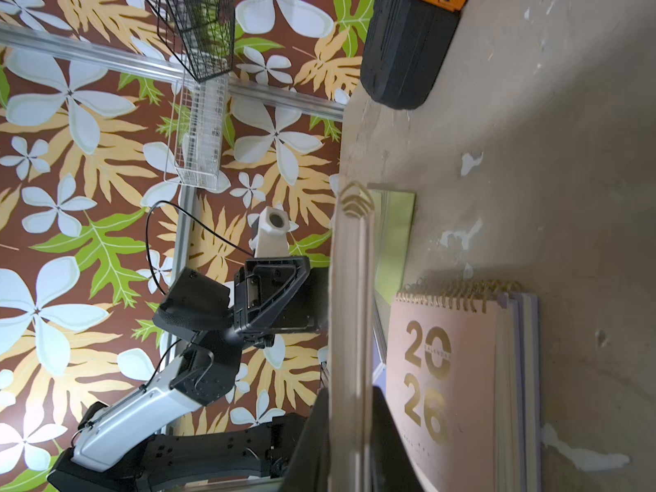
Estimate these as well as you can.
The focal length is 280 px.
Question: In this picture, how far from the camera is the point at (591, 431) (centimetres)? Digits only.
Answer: 14.2

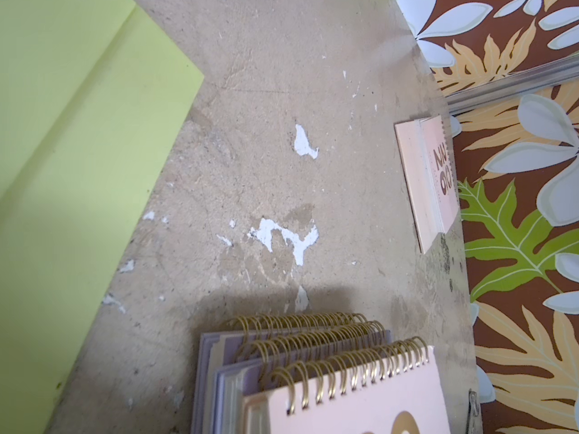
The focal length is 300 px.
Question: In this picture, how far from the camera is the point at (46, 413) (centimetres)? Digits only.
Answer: 7.1

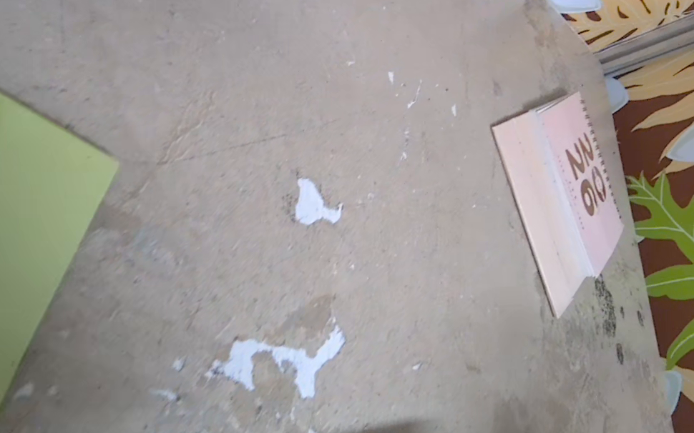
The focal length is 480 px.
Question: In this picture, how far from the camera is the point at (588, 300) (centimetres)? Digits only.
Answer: 42.7

